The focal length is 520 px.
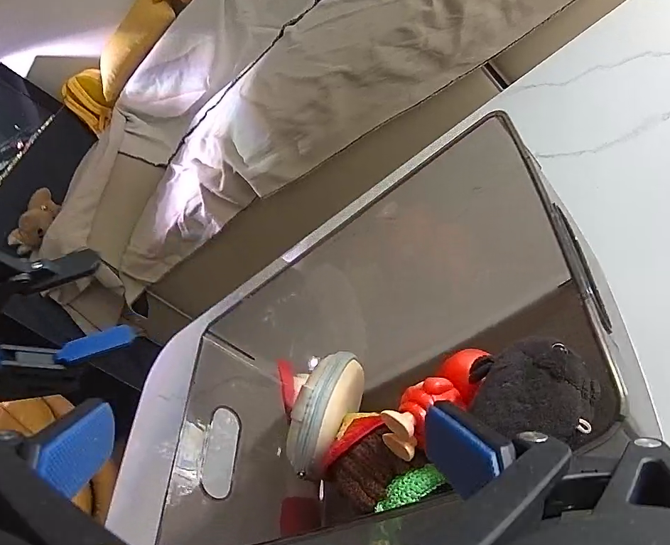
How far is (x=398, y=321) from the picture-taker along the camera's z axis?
414 millimetres

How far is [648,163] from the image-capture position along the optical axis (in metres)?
0.344

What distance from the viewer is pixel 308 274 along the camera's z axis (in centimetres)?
39.3

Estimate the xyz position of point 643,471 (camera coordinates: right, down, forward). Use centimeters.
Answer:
(5.5, 3.4, 7.6)

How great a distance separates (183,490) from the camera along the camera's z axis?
338mm

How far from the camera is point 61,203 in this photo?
158.4 cm

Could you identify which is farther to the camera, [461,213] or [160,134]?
[160,134]

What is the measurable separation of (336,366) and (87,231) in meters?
1.170

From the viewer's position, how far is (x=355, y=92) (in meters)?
0.943

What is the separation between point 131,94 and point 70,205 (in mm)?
479

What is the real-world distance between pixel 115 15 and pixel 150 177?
0.629m

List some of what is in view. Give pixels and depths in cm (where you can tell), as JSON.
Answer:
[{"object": "white marble-veined table", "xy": [643, 102], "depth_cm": 37.4}, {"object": "rumpled beige cover", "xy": [373, 17], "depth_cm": 91.2}, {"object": "clear plastic bin", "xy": [515, 202]}, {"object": "black plush", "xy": [536, 383], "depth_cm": 25.5}]

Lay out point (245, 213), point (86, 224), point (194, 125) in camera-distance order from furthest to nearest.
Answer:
point (194, 125)
point (86, 224)
point (245, 213)

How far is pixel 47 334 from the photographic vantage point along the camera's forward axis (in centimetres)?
136.3

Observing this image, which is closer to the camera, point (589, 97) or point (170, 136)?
point (589, 97)

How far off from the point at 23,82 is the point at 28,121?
18.2 cm

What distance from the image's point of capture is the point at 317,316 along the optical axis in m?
0.418

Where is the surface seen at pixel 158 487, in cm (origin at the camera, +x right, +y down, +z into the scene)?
(-22.4, 28.2, 62.1)
